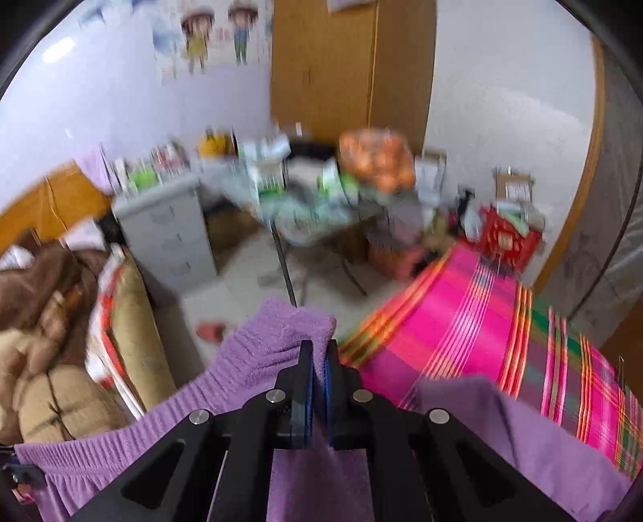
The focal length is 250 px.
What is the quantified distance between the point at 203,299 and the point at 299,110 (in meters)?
1.14

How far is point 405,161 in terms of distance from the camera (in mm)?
754

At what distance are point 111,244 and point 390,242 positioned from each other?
4.303 ft

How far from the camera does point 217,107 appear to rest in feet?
3.62

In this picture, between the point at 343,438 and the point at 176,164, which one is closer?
the point at 343,438

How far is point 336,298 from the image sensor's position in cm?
119.9

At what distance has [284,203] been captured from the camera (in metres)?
0.70

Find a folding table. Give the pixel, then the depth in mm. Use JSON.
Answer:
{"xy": [306, 217], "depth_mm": 641}

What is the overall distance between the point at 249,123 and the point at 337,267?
1094 millimetres

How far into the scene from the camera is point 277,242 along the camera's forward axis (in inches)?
37.93

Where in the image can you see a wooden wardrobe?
[342,68]

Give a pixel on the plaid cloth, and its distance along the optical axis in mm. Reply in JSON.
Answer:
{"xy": [462, 321], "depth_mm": 228}

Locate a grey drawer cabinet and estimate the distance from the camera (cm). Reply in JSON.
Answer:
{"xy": [169, 233], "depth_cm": 94.2}

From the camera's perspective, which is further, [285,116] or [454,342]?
[285,116]

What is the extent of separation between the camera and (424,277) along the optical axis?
27.9 cm

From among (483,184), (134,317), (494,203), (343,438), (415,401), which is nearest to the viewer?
(343,438)

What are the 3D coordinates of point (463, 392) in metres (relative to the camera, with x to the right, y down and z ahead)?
(0.113, 0.087, 0.154)

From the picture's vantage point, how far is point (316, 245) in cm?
150.7

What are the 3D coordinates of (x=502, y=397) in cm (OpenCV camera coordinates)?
(14.4, 9.1, 13.8)

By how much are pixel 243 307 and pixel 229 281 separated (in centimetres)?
21.7

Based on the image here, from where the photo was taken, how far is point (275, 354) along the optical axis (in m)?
0.13
